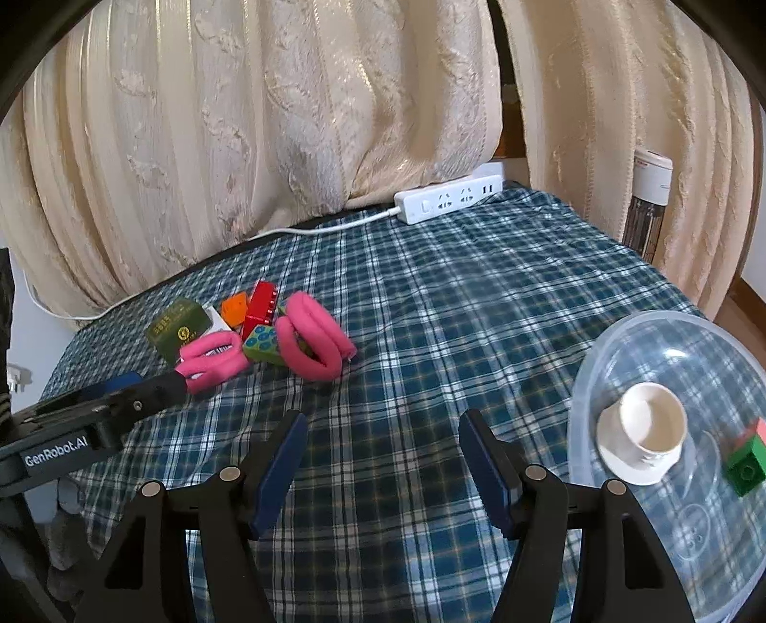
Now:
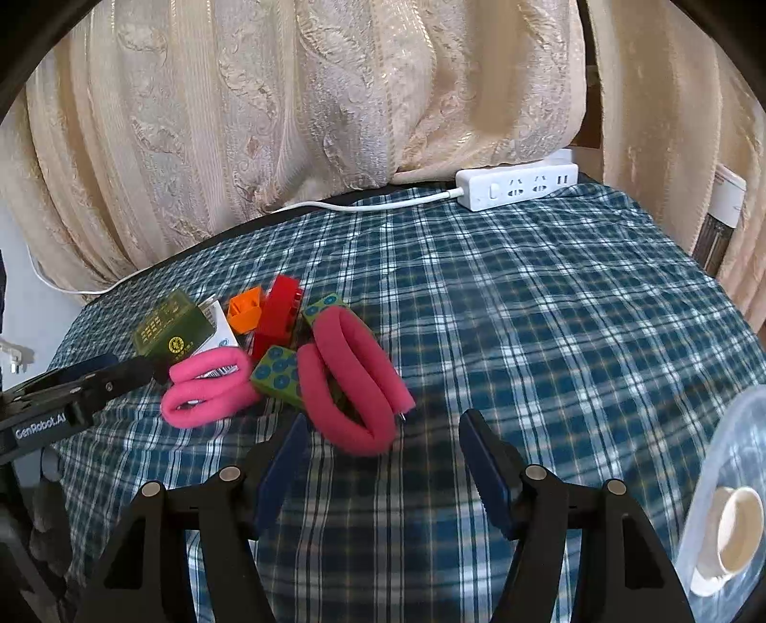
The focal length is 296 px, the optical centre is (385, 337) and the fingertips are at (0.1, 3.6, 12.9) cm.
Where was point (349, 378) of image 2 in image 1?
[311, 335]
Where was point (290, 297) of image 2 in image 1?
[269, 296]
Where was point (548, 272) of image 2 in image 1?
[462, 260]
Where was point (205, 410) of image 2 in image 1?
[207, 377]
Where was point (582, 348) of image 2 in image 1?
[483, 305]
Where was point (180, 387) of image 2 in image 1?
[188, 363]
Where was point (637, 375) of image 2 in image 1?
[531, 318]
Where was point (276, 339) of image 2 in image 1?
[260, 321]
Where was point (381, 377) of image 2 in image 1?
[332, 332]
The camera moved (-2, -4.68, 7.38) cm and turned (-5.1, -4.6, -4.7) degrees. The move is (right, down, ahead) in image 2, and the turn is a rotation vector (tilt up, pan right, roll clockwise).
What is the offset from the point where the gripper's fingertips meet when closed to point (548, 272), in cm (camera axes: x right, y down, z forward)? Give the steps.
Match in image 1: (462, 260)
Lens distortion: too large to triangulate
Depth by eye ≈ 21.0 cm
Right of the camera ≈ 13.3 cm
Down from the camera ≈ -5.2 cm
Offset = (right, down, depth) − fingertips = (13.3, -5.2, 21.0) − (0.1, 3.6, 12.9) = (13.2, -8.8, 8.1) cm
Between the fingers? no
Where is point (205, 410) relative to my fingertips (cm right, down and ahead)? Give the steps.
Match in image 1: (207, 377)
Lens distortion: too large to triangulate
Depth by eye ≈ 16.7 cm
Right of the camera ≈ -12.1 cm
Down from the camera ≈ 4.9 cm
Offset = (right, down, depth) − fingertips = (-12.1, 4.9, 16.7) − (0.1, 3.6, 12.9) = (-12.2, 1.3, 3.8) cm
Between the fingers? no
